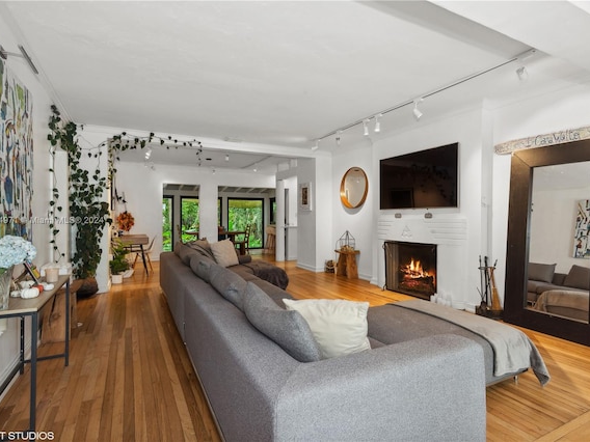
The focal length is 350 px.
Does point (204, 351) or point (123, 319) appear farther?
point (123, 319)

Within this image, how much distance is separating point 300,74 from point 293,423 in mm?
2977

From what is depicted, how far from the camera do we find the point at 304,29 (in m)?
2.50

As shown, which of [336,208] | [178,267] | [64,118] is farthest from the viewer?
[336,208]

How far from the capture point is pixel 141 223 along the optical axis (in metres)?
8.99

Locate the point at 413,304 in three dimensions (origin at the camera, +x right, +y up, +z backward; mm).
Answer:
(992, -696, -2867)

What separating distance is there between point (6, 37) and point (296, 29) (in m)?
2.07

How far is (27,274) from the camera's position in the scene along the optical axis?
8.95 feet

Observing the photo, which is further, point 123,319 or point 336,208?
point 336,208

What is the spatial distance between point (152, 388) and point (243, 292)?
1004 millimetres

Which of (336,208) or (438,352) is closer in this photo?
(438,352)

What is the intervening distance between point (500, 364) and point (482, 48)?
240cm

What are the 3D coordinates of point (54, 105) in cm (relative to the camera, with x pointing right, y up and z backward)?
(-279, 134, -410)

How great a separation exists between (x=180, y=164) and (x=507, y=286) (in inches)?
309

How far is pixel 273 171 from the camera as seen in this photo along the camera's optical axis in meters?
10.2

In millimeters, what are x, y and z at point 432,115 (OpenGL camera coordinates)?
(1819, 1391, -4538)

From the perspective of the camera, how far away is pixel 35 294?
2.16 meters

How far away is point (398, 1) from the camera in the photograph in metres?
2.21

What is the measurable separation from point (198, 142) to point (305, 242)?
308cm

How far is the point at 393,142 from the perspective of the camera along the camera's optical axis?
540 centimetres

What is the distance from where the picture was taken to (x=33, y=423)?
6.06ft

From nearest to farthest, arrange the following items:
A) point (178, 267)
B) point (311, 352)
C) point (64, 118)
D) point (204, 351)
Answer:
point (311, 352)
point (204, 351)
point (178, 267)
point (64, 118)

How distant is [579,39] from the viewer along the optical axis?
2.15 meters
